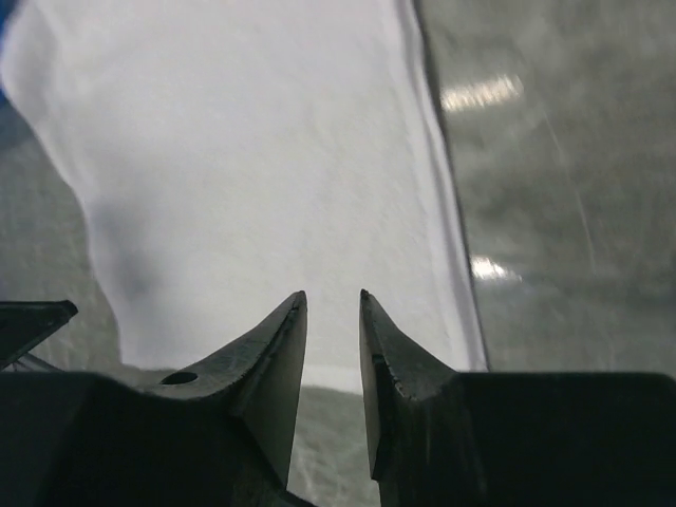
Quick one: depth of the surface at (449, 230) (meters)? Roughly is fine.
0.20
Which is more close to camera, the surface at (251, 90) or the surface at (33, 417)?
surface at (33, 417)
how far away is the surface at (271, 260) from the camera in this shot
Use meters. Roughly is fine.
0.27
